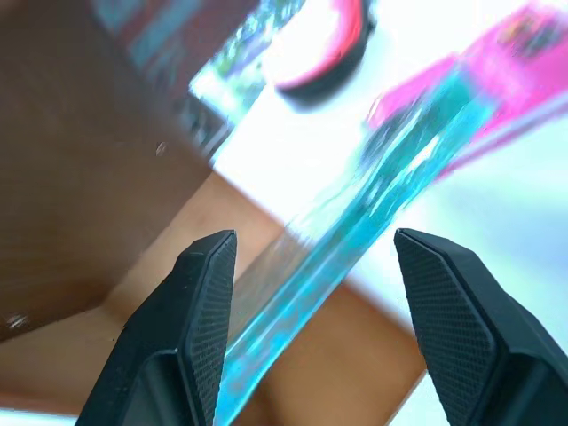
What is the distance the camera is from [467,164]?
354 millimetres

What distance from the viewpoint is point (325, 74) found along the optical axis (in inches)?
20.66

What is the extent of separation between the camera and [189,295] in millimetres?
68

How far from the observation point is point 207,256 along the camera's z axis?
7.9 cm

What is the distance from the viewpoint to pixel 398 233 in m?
0.102

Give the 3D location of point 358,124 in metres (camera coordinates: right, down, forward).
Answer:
(0.095, -0.116, 0.449)

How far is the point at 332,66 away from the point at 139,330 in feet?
1.699

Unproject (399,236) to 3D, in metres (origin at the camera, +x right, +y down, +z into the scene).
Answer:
(0.034, 0.006, 0.102)

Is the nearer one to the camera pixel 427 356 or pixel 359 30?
pixel 427 356

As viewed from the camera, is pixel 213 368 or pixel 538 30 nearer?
pixel 213 368

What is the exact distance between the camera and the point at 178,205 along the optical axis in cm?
29.6

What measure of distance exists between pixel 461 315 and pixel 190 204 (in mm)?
267

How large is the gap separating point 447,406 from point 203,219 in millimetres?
254

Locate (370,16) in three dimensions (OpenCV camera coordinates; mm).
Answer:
(128, -296, 515)

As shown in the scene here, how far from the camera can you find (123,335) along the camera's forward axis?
6.4 centimetres

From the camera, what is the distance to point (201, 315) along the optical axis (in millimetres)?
65

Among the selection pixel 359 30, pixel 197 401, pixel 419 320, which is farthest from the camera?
pixel 359 30

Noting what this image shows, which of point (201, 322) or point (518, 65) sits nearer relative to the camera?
point (201, 322)

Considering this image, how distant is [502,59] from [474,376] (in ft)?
1.360

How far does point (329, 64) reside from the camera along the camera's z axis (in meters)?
0.511

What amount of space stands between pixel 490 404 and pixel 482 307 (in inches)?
0.66

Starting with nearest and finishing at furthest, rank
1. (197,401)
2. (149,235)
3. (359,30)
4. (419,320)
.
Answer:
(197,401)
(419,320)
(149,235)
(359,30)
